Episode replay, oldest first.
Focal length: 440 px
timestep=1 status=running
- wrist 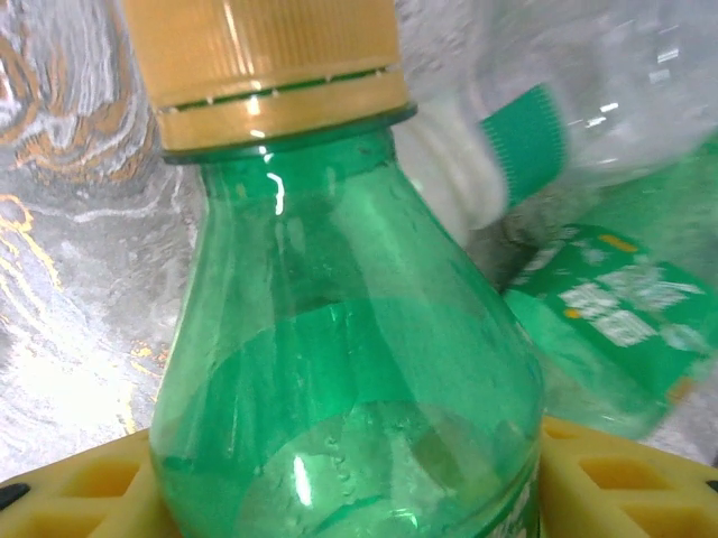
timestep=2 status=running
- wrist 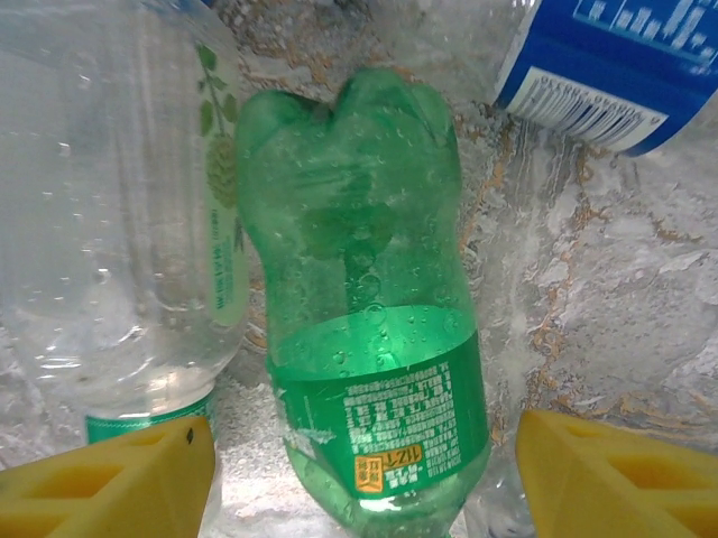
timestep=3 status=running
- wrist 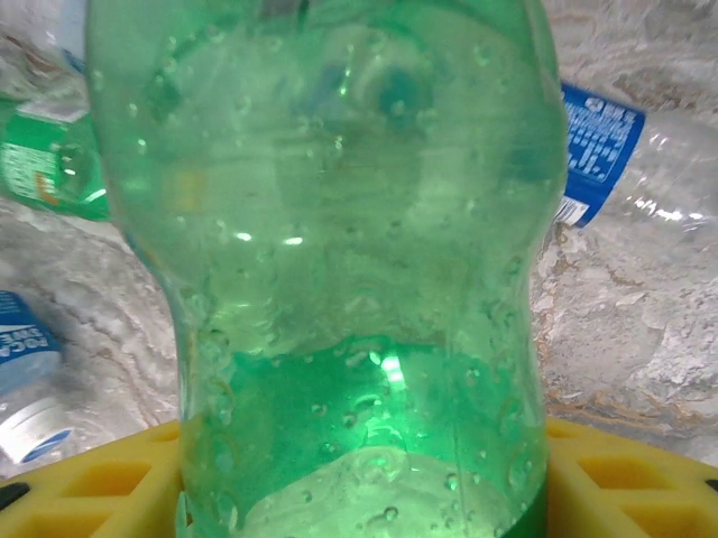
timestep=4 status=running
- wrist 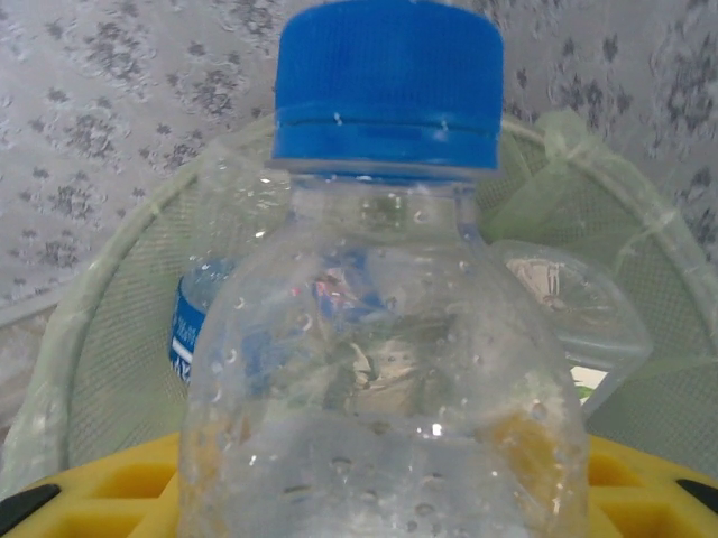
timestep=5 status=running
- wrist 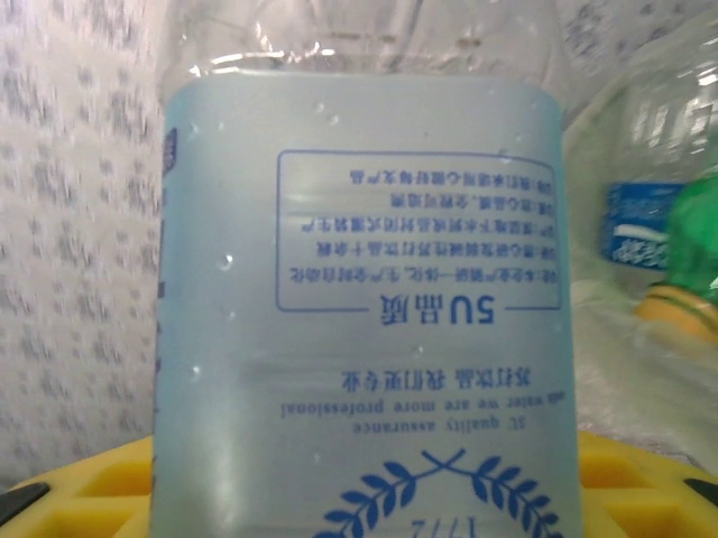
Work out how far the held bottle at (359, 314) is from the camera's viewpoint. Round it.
approx. 6 cm

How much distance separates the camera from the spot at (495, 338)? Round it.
approx. 6 cm

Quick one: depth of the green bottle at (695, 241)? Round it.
approx. 19 cm

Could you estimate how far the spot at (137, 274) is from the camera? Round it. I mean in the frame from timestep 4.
approx. 20 cm

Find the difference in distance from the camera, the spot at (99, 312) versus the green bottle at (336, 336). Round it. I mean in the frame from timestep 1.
approx. 6 cm

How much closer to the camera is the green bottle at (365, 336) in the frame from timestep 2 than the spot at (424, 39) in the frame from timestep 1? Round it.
3 cm

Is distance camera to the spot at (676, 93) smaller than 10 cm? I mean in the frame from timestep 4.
no

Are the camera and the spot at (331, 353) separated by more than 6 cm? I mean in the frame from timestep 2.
yes

